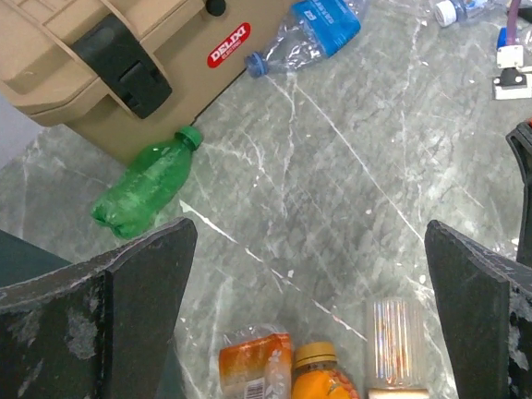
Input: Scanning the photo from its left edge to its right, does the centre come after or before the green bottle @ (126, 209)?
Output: after
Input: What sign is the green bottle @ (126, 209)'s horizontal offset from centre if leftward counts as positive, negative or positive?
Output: positive
